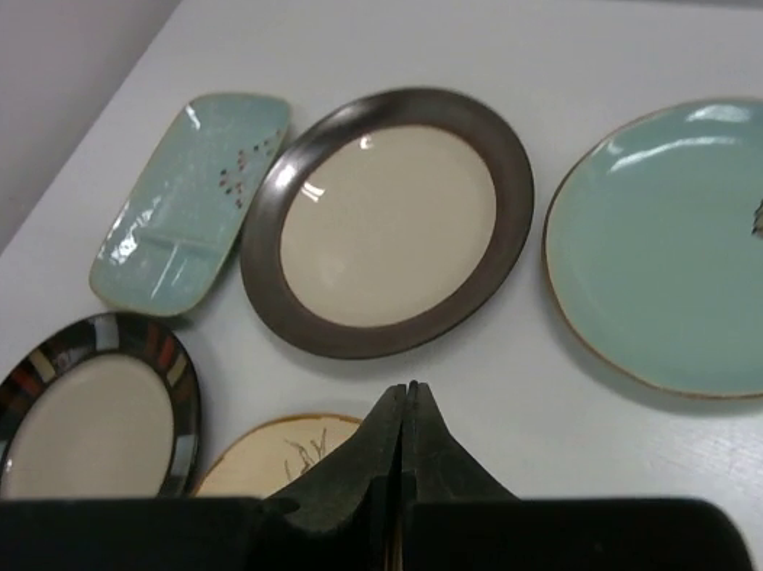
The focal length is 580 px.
the dark-rimmed plate at (450, 112) side relative to gripper (left/right): Right
the dark-rimmed plate at (450, 112) forward distance from tips along the gripper's axis: 321 millimetres
